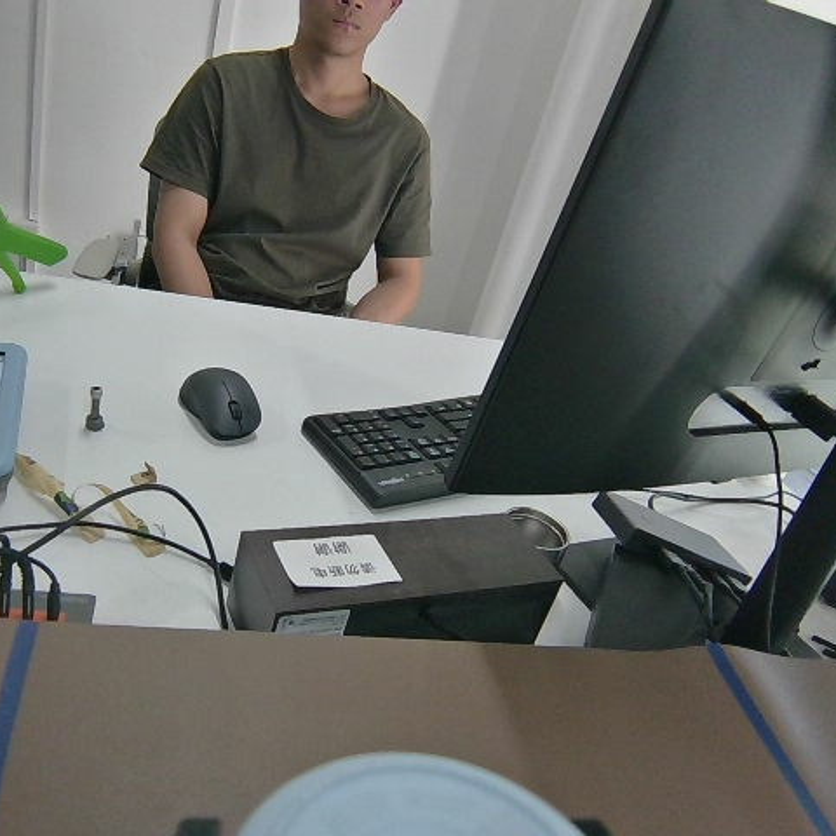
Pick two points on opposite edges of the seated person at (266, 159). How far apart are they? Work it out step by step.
True span ≈ 49.9 cm
Opposite edges: (143, 158), (429, 162)
Span in pixels = √((429 - 143)² + (162 - 158)²) = 286 px
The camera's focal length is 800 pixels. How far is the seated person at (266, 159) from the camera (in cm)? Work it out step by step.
Depth = focal length · true span / span in pixels = 800 · 49.9 / 286 = 139.6 cm
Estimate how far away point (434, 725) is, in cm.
40.6
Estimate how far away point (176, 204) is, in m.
1.350
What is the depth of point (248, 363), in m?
0.931
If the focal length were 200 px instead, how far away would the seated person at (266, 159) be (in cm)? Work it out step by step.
Depth = focal length · true span / span in pixels = 200 · 49.9 / 286 = 34.9 cm
